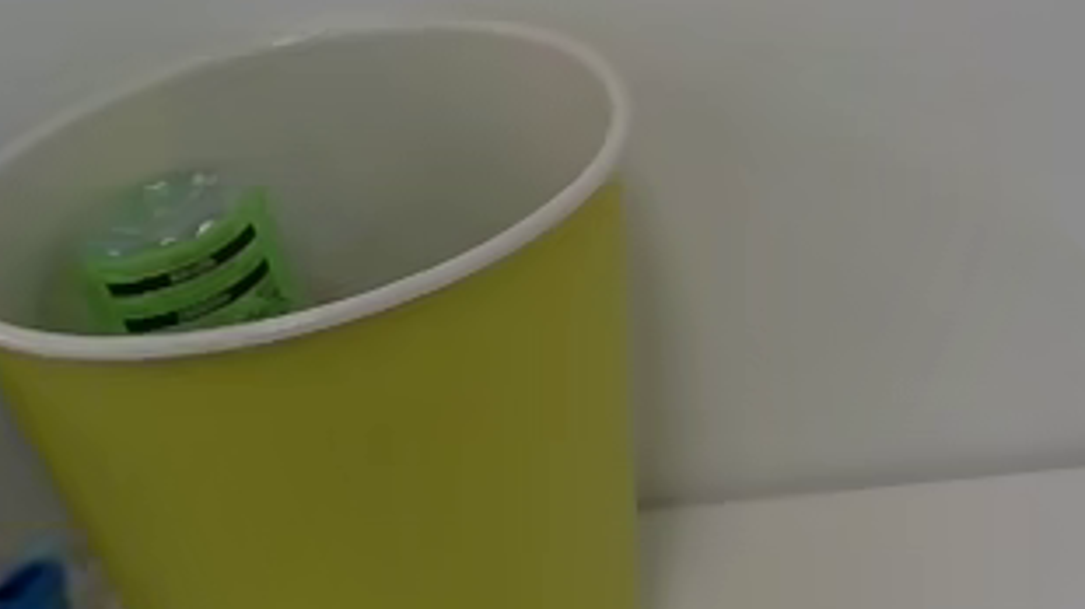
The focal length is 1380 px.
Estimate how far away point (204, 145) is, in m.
0.482
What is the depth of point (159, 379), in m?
0.323
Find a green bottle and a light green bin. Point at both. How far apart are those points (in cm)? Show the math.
Green bottle: pixel (183, 250), depth ≈ 43.9 cm
Light green bin: pixel (400, 607), depth ≈ 37.8 cm
Difference across the image ≈ 12.3 cm
Depth difference = 43.9 - 37.8 = 6.1 cm
Total distance = √(difference across the image² + depth difference²) = √(12.3² + 6.1²) = 13.7 cm
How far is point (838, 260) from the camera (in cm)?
53.3
